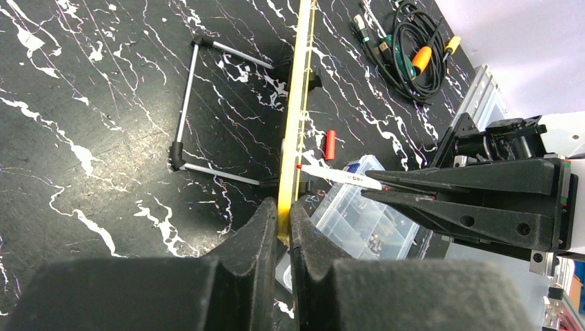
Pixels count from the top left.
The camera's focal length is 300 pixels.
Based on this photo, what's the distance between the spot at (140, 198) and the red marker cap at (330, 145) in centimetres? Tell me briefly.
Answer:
Straight line: 24.3 centimetres.
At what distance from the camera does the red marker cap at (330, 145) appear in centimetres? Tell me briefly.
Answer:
Somewhere near 40.7 centimetres.
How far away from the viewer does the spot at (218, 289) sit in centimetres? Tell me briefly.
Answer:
Roughly 3.8 centimetres from the viewpoint.
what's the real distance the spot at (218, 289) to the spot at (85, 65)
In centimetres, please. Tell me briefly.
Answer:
31.3 centimetres
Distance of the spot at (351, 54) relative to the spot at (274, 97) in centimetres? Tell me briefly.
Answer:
17.4 centimetres or so.
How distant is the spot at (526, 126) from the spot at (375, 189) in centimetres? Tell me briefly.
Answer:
Just about 36.2 centimetres.
